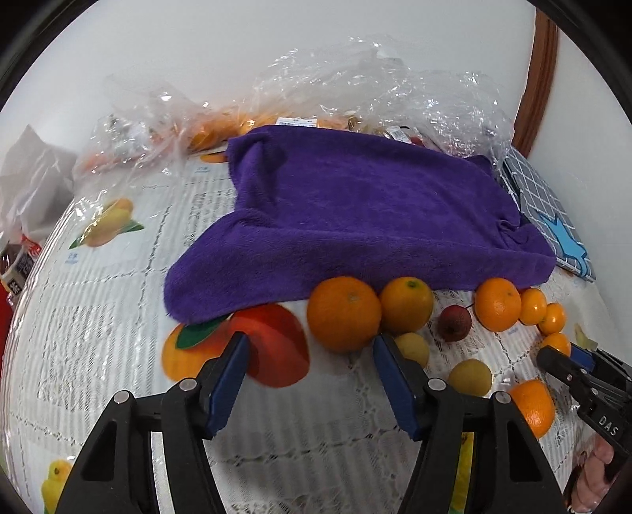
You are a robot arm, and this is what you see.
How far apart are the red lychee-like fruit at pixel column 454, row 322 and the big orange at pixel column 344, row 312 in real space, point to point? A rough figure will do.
3 inches
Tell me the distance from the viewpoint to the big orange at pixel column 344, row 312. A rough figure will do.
4 inches
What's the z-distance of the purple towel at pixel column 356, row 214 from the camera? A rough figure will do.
8 inches
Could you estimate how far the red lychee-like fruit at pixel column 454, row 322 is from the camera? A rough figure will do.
5 inches
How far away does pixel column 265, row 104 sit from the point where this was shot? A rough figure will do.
11 inches
